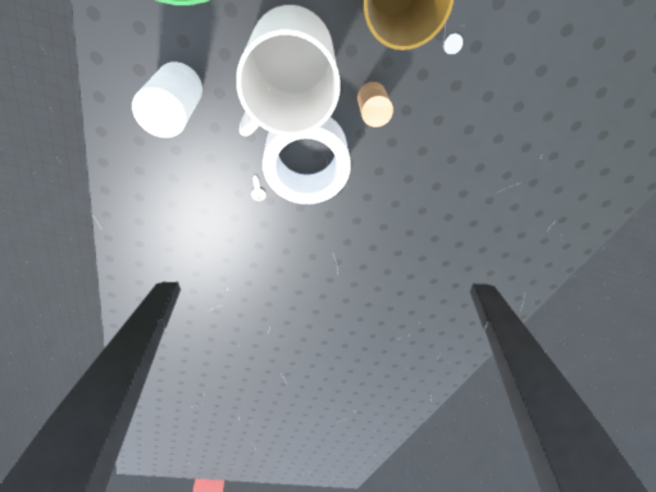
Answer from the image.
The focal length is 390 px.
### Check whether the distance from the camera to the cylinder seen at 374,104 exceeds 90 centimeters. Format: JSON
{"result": false}

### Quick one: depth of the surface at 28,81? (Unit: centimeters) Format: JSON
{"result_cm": 106.3}

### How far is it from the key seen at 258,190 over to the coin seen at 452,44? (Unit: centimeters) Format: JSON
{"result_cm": 29.6}

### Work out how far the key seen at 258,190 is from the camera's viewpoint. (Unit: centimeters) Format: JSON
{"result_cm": 53.4}

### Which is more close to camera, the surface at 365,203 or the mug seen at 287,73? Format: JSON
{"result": "mug seen at 287,73"}

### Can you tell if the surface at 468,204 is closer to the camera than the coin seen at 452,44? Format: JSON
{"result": false}

